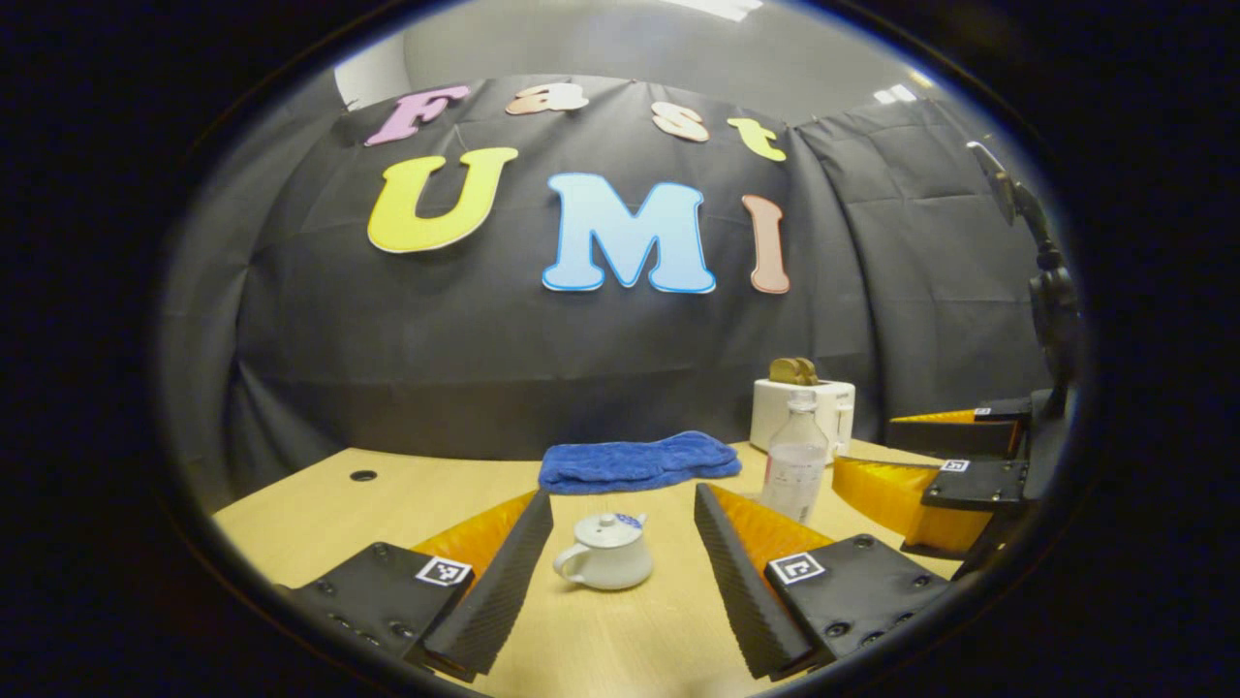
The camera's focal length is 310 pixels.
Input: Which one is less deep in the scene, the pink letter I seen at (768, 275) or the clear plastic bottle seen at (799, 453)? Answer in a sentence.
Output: Between the pink letter I seen at (768, 275) and the clear plastic bottle seen at (799, 453), the one closer to the camera is the clear plastic bottle.
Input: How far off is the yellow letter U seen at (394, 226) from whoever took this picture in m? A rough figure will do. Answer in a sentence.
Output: The distance from the camera to the yellow letter U seen at (394, 226) is 0.48 meters.
